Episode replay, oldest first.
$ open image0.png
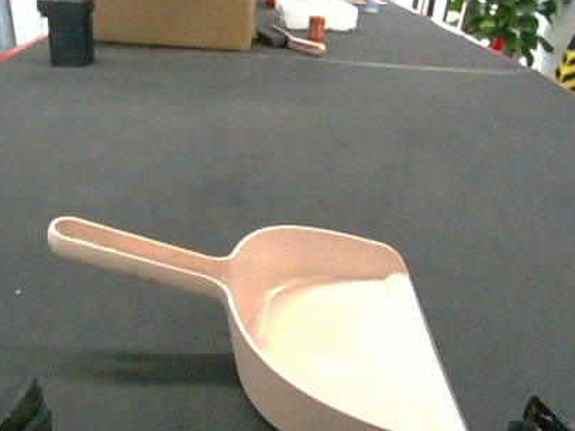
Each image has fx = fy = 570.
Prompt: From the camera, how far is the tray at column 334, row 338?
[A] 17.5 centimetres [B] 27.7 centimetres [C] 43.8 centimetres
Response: [C]

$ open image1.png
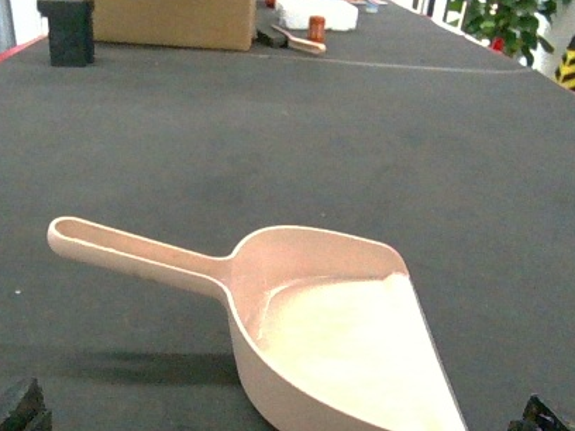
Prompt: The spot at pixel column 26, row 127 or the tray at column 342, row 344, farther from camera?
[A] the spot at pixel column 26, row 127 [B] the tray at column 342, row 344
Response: [A]

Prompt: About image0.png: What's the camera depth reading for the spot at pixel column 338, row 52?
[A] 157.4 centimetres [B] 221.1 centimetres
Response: [A]

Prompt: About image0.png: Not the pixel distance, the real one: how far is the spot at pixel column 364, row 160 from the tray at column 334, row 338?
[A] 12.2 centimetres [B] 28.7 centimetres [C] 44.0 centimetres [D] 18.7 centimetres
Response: [C]

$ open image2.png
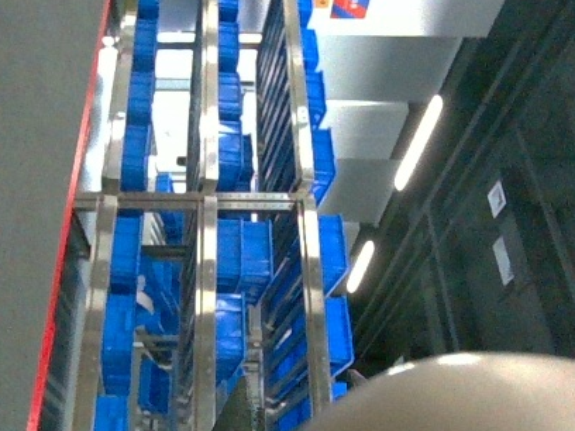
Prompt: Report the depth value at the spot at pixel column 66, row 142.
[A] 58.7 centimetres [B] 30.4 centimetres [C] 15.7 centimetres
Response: [A]

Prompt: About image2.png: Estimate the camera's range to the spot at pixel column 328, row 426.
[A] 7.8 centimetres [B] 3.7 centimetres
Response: [A]

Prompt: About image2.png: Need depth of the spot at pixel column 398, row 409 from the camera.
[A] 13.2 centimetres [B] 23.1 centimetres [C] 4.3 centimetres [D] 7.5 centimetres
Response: [D]

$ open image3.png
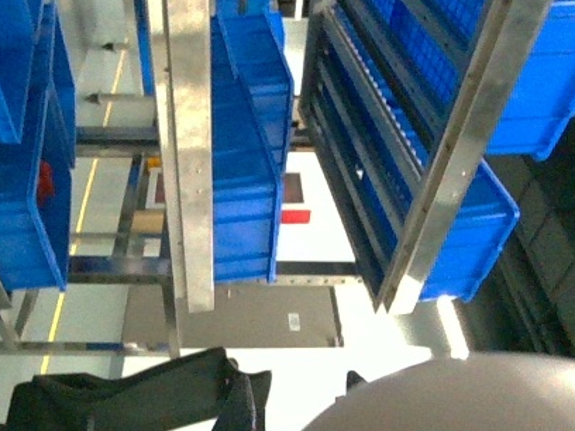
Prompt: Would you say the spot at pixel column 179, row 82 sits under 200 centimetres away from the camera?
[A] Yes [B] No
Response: [A]

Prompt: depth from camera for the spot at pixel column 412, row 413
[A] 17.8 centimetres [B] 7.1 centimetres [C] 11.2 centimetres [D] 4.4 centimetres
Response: [B]

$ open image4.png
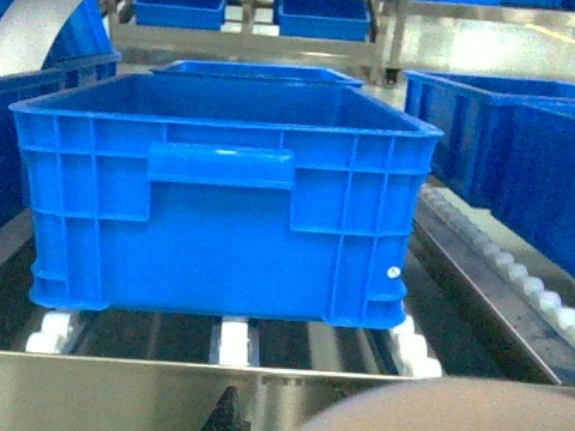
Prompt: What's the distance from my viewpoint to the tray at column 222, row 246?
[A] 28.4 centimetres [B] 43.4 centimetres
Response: [B]

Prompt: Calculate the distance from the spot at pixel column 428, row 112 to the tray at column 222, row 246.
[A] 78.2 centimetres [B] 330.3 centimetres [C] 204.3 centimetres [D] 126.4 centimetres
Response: [A]

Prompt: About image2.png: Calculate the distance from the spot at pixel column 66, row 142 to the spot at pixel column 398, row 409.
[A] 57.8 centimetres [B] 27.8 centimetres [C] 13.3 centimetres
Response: [A]

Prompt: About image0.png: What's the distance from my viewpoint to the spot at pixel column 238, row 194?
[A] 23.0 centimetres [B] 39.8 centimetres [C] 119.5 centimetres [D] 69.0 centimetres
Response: [D]

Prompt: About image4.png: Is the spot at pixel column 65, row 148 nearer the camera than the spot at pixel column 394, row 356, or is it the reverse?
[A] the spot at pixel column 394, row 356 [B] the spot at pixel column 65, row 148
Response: [B]

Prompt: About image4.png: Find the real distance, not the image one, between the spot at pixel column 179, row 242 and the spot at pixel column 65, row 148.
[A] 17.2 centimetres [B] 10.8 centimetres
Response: [B]

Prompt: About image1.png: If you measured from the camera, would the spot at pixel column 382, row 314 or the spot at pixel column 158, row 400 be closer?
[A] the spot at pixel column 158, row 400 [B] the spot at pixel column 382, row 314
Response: [A]

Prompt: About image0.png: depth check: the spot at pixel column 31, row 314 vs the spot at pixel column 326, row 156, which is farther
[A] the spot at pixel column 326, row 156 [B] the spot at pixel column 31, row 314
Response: [A]

